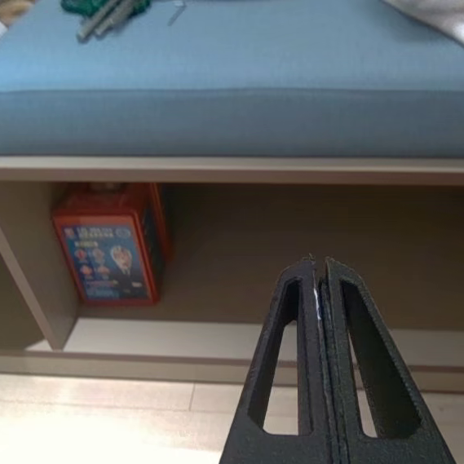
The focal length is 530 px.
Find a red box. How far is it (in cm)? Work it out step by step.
Pixel: (108, 225)
Opposite edges: (62, 246), (162, 243)
Size in pixels = √((162 - 62)² + (246 - 243)²) = 100 px
Actual size ≈ 16.3 cm
Depth = focal length × actual size / size in pixels = 530 × 16.3 / 100 = 86.4 cm
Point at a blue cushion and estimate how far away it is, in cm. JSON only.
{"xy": [271, 78], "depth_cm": 56.2}
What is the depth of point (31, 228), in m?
0.763
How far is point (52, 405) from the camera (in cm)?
88.1
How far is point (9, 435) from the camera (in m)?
0.846
